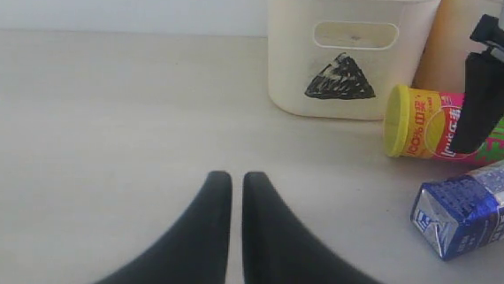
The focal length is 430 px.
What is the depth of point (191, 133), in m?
0.47
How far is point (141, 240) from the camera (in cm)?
34.5
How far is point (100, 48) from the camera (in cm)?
63.8
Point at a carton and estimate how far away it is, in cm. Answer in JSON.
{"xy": [475, 205], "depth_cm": 31.2}
